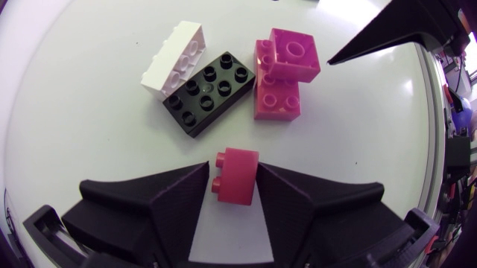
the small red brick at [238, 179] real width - 0.019 m.
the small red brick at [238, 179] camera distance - 0.088 m.
